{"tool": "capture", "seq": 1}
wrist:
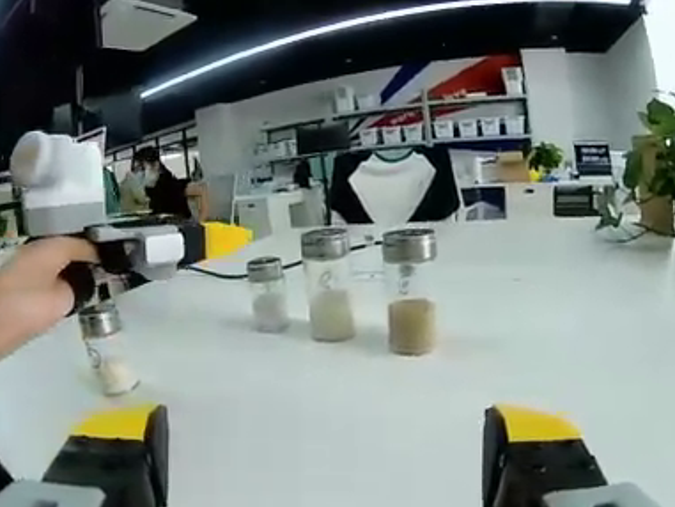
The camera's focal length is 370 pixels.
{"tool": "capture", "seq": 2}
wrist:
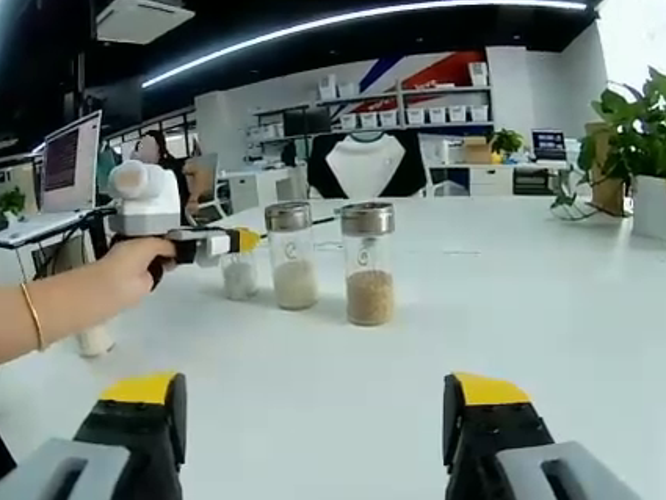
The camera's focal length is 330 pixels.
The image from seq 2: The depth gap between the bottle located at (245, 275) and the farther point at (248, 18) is 275.1 cm.
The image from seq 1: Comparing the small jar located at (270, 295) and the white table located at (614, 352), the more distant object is the small jar.
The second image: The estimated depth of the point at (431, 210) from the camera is 88.6 cm.
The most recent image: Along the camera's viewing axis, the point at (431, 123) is 448.9 cm out.
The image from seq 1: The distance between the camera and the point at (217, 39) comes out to 367.4 cm.
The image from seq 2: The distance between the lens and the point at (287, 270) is 37.8 cm.
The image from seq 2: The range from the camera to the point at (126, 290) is 26.0 cm.
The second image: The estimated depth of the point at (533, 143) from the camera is 257.9 cm.
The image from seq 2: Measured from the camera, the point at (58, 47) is 46.4 cm away.
